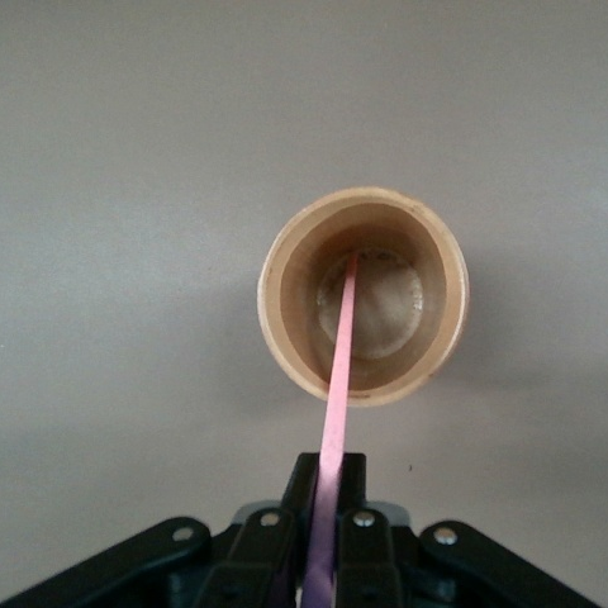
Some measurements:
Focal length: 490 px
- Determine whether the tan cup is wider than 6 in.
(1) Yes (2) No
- 2
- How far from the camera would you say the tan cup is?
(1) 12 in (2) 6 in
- 1
